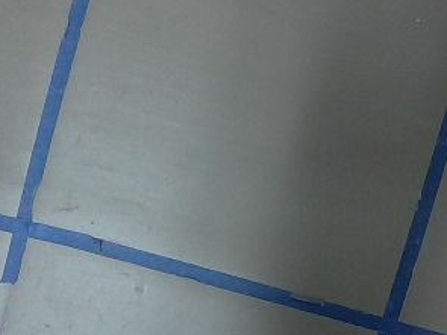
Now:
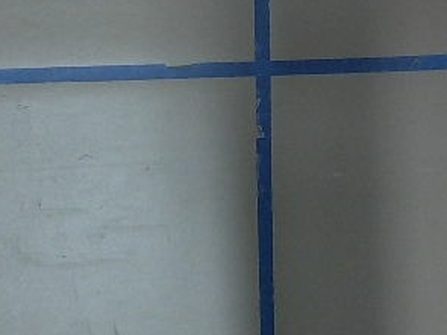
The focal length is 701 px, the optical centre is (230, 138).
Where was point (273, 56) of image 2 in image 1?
[402, 318]
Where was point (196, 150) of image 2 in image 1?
out of view
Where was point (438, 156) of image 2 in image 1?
out of view
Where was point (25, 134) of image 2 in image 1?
[132, 317]
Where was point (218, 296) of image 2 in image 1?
out of view
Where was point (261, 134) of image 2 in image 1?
out of view
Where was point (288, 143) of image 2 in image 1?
out of view
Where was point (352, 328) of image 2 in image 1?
out of view
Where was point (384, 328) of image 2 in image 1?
out of view
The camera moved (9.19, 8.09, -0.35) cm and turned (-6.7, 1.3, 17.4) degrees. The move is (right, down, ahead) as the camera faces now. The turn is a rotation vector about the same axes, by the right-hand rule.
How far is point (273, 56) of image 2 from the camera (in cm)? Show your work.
Same point in image 1: (402, 318)
Lens distortion: small
Corrected for the turn = (402, 318) rotated by (6.7, -1.3, -17.4) degrees = (415, 178)
Parallax in x = 415 - 273 = 142 px
Pixels from centre = 415 - 230 = 185 px
Depth = (focal length * move right - pixels from centre * move ahead) / parallax = (701 * 9.19 - 185 * (-0.35)) / 142 = (6442.19 - (-64.75)) / 142 = 6506.94 / 142 = 45.8 cm
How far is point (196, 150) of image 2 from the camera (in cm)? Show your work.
Same point in image 1: out of view, so can't triangulate
Estimated depth ~ 47.2 cm
